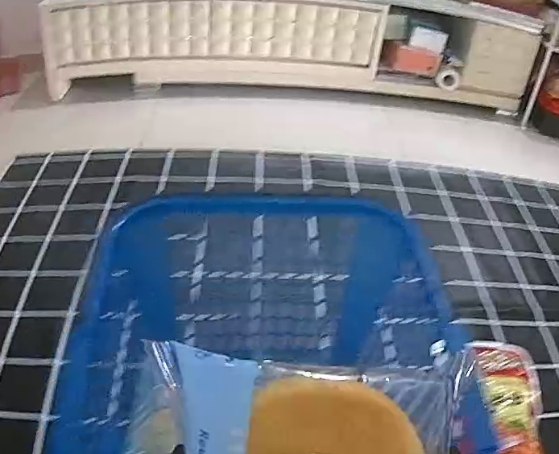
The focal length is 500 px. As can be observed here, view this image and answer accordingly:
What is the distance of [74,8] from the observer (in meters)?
1.44

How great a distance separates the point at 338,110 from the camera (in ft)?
5.35

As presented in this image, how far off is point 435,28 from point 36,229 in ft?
5.06

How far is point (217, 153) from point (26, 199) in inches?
8.68

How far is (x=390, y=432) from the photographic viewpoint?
0.319 feet

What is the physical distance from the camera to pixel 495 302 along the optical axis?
0.41m

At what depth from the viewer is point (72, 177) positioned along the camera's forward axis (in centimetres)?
51.6

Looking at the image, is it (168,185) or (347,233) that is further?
(168,185)

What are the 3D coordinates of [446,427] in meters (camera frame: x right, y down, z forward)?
(0.039, 0.045, 0.103)

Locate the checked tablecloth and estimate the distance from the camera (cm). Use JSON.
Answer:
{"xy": [547, 235], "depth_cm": 50.0}

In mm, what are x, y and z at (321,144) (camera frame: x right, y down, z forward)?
(122, -247, 1455)

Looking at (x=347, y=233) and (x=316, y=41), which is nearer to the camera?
(x=347, y=233)

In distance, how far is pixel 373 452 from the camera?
0.310ft

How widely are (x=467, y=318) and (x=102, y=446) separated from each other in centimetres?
31.2

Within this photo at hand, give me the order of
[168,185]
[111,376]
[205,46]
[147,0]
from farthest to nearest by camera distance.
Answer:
[205,46] → [147,0] → [168,185] → [111,376]

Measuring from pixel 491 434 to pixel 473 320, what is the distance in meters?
0.23

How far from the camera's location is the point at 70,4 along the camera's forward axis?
4.679ft

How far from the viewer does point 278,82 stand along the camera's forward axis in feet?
5.48

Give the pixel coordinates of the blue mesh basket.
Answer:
[266,261]
